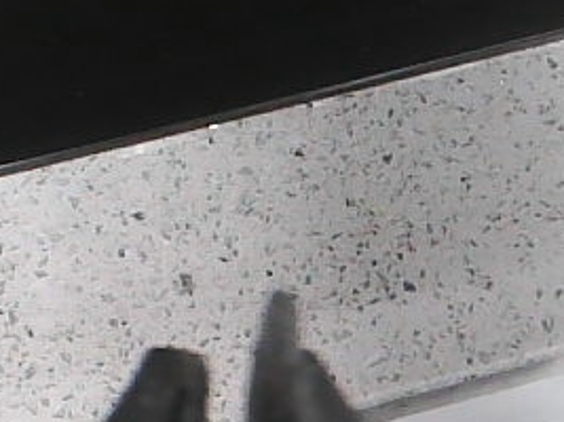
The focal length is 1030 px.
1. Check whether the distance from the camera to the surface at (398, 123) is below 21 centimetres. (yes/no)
No.
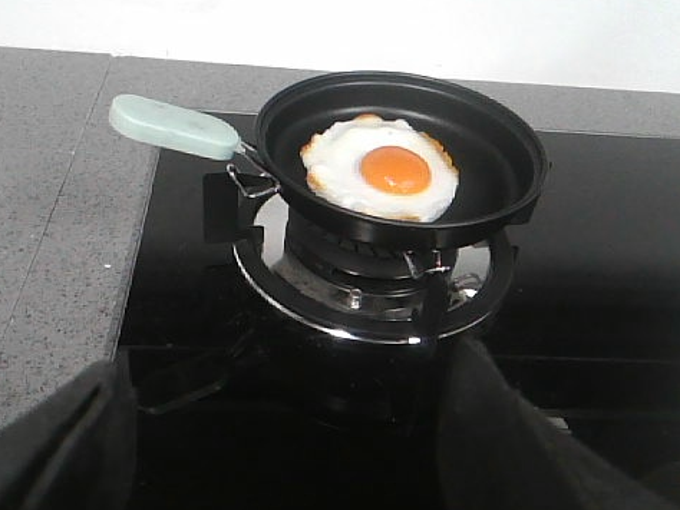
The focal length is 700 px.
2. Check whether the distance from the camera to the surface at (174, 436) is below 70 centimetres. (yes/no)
Yes.
